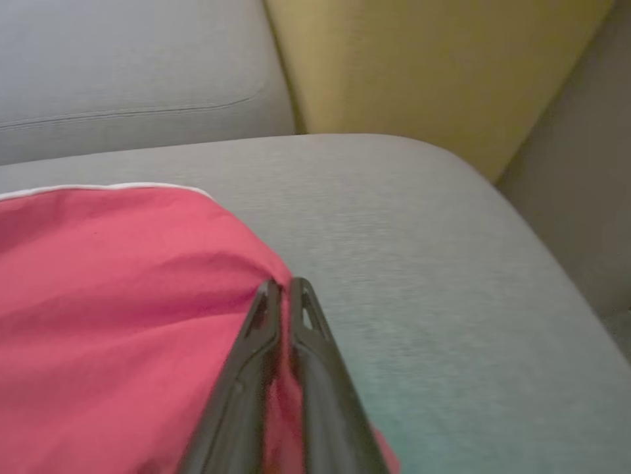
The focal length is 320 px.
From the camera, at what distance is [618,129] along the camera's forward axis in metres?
0.42

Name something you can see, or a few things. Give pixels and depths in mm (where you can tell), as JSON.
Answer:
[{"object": "red garment", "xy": [57, 309]}, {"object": "grey cushion", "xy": [419, 263], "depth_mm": 199}]

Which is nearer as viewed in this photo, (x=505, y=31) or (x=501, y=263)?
(x=501, y=263)

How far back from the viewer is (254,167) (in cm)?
25.4

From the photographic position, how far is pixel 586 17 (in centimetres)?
33.8

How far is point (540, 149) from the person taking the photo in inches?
19.03

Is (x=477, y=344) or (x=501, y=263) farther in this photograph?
(x=501, y=263)

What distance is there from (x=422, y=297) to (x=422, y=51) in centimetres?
27.8

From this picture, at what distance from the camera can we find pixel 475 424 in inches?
5.54

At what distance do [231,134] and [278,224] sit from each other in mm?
235

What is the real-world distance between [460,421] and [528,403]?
0.04 m

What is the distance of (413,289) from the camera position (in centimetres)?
18.5

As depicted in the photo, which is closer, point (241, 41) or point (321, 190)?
point (321, 190)

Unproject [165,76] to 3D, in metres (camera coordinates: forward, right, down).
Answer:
(0.389, -0.181, -0.195)

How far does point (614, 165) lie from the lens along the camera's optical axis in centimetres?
42.8

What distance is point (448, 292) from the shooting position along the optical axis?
18.6 centimetres

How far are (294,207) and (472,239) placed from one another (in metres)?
0.12

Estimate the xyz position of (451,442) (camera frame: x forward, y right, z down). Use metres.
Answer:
(0.135, 0.057, 0.086)
